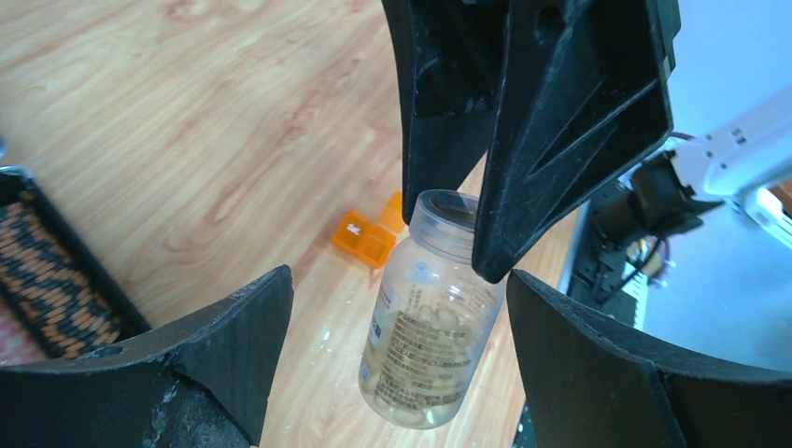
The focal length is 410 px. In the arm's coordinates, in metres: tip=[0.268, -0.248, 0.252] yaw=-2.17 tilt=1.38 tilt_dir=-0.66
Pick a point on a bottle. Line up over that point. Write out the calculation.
Bottle: at (438, 303)
Spot straight below the gripper: (396, 278)
Error right in the picture ≈ 0.013 m
Error up in the picture ≈ -0.010 m
Picture right, in the arm's axes = (cos(yaw), sin(yaw)) = (cos(-2.17), sin(-2.17)) = (-0.564, -0.826)
Picture up, in the arm's axes = (-sin(yaw), cos(yaw)) = (0.826, -0.564)
Move = error right × picture right + error up × picture up = 0.013 × (-0.564, -0.826) + (-0.010) × (0.826, -0.564) = (-0.016, -0.005) m
New position = tip + move = (0.268, -0.248) + (-0.016, -0.005) = (0.252, -0.253) m
Distance to move = √((-0.016)² + (-0.005)²) = 0.017 m
Lined up before moving (within 0.02 m)? 0.017 < 0.02, so yes
